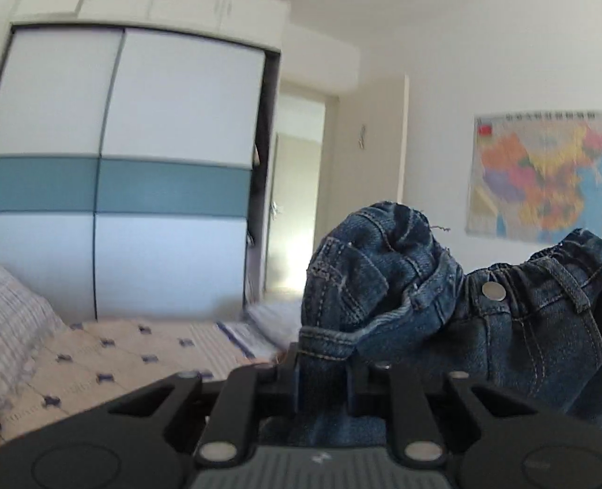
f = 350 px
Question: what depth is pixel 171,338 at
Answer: I'd say 1243 mm.

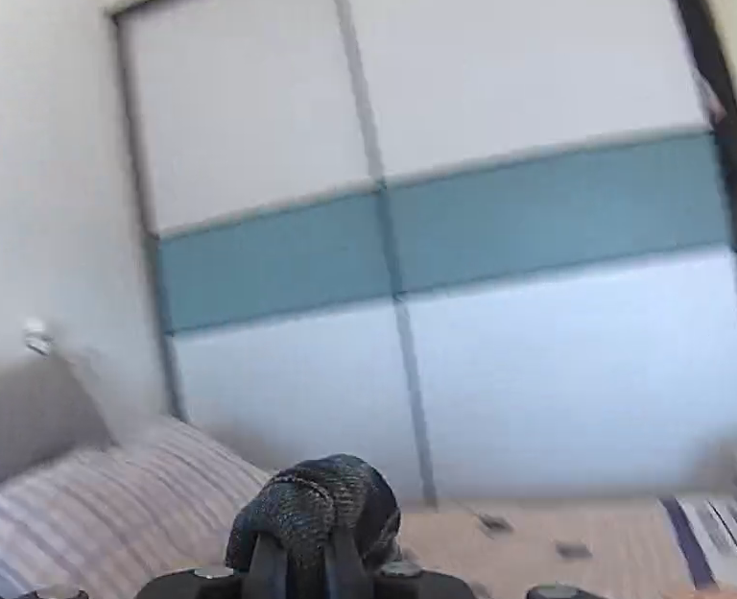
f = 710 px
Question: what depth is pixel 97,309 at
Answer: I'd say 1810 mm.

